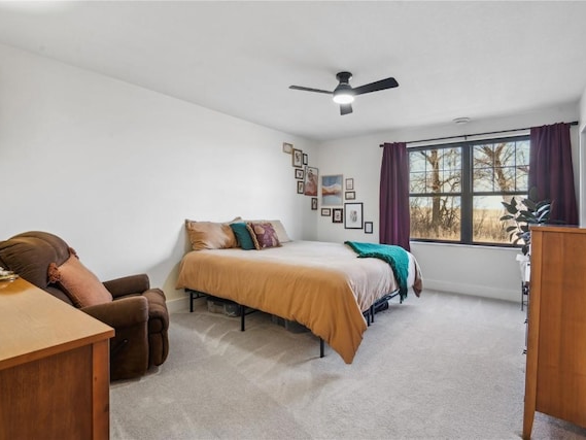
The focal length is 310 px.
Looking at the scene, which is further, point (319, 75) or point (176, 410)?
point (319, 75)

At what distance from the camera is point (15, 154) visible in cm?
250

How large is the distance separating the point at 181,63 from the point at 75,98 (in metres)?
1.03

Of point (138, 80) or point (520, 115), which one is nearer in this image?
point (138, 80)

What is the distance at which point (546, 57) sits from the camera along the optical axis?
253 centimetres

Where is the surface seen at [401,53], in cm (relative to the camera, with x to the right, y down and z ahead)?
(87, -133, 249)

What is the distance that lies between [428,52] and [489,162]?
2539 mm

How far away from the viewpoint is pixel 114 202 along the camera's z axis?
122 inches

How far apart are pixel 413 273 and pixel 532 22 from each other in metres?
2.49

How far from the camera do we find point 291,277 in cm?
265

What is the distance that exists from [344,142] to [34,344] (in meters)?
5.22

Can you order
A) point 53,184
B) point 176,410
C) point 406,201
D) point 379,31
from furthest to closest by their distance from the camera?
point 406,201 → point 53,184 → point 379,31 → point 176,410

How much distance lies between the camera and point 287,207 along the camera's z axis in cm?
520

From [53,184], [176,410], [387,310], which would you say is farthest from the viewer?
[387,310]

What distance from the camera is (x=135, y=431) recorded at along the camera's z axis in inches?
65.8

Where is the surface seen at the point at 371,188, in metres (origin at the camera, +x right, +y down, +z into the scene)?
(1.30, -0.53, 5.18)

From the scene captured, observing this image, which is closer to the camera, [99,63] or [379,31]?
[379,31]

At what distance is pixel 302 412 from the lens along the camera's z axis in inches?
71.9

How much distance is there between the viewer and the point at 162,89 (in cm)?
333

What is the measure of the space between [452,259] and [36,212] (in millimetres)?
4875

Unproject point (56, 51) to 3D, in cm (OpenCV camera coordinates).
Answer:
(-192, -137, 255)

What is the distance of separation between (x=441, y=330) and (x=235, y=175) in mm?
3101

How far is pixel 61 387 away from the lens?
30.4 inches
